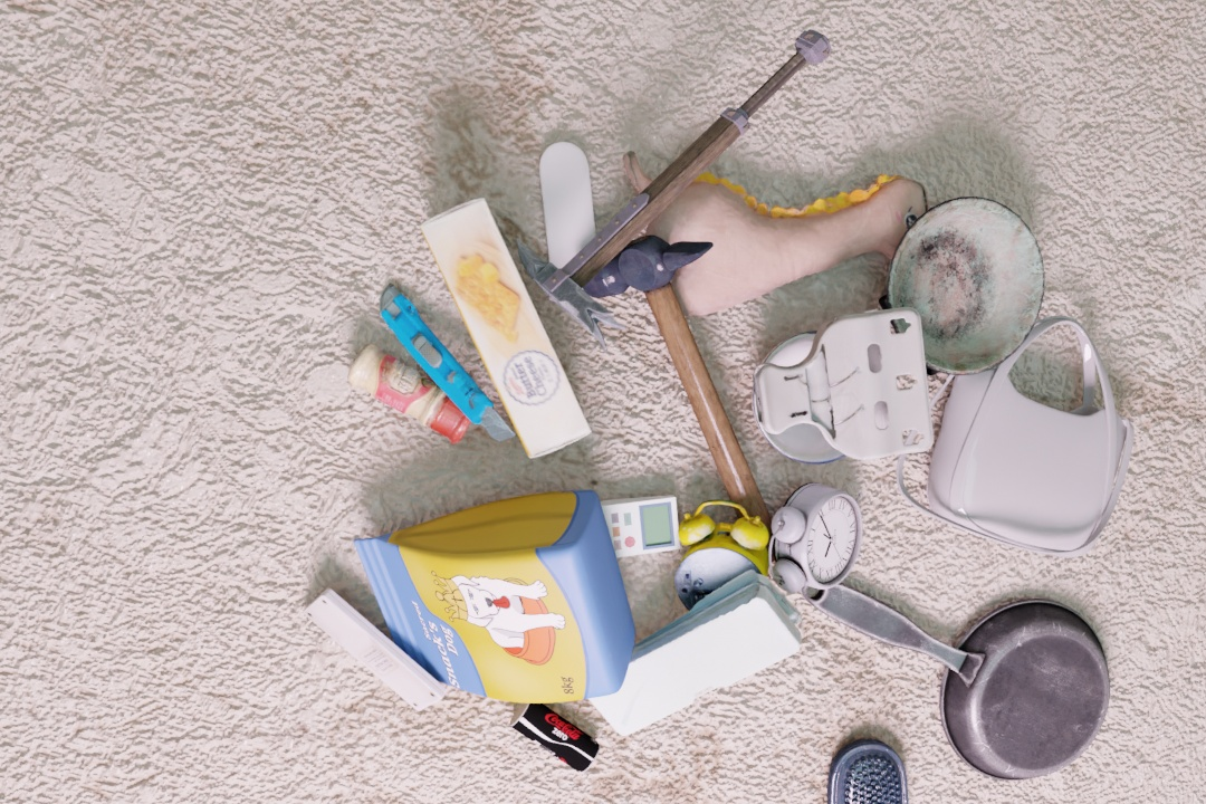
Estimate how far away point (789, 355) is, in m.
0.90
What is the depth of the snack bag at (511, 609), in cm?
86.3
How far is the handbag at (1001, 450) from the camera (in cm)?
95.9
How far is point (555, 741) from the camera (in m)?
0.91
